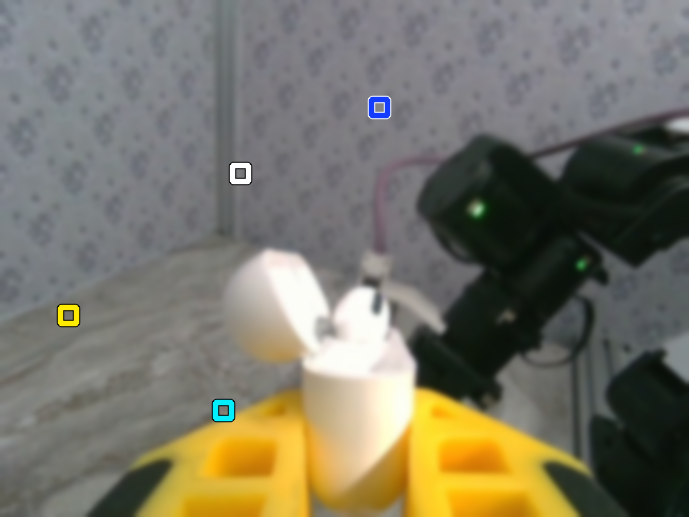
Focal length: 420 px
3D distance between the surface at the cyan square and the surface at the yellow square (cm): 29.5
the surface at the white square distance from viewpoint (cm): 90.2
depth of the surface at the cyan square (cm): 46.7
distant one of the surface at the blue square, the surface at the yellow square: surface at the blue square
